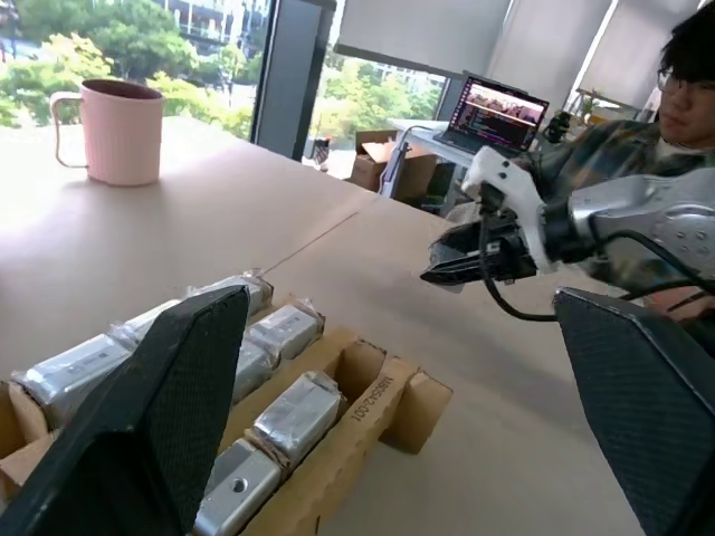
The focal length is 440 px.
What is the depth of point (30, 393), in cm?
18.0
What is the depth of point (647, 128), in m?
0.946
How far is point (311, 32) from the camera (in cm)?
117.7
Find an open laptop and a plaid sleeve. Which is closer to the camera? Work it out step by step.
Open laptop: pixel (497, 112), depth ≈ 138.7 cm
Plaid sleeve: pixel (592, 156), depth ≈ 98.4 cm
Compare the depths: 98.4 < 138.7
Answer: plaid sleeve
